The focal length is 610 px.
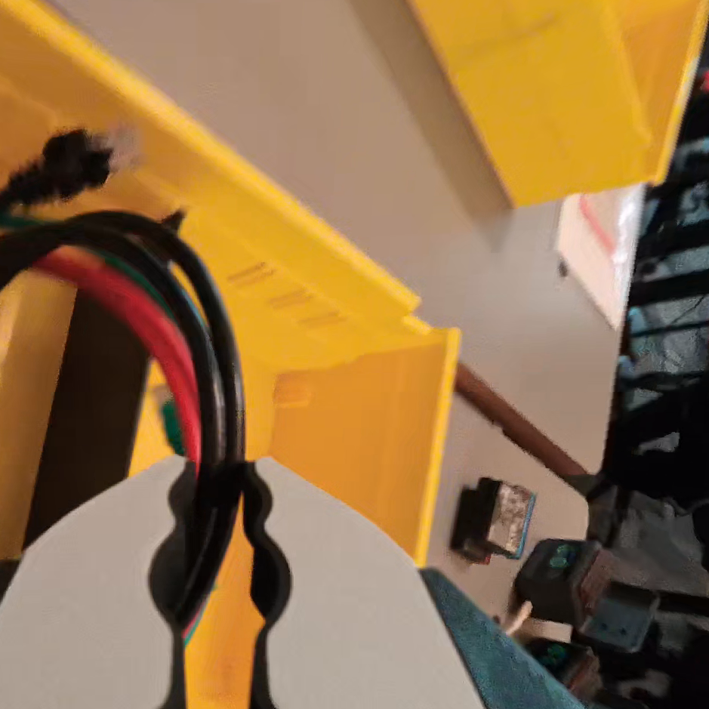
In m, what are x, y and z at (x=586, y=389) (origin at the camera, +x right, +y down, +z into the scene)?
(0.229, 0.049, 0.711)

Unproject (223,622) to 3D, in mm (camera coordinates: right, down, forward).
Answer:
(-71, 145, 300)

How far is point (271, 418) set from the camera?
350 millimetres

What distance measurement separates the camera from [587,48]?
1.567ft

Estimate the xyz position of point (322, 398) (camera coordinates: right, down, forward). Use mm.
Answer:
(-20, 26, 338)

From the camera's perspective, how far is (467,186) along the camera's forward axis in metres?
0.538

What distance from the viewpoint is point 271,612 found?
0.300 feet

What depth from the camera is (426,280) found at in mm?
482

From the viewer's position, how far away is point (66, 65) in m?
0.173

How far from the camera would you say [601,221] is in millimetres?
762

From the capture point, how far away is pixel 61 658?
0.215ft

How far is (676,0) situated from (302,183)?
426mm

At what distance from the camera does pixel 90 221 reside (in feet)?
0.534

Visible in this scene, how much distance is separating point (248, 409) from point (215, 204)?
13.9 cm
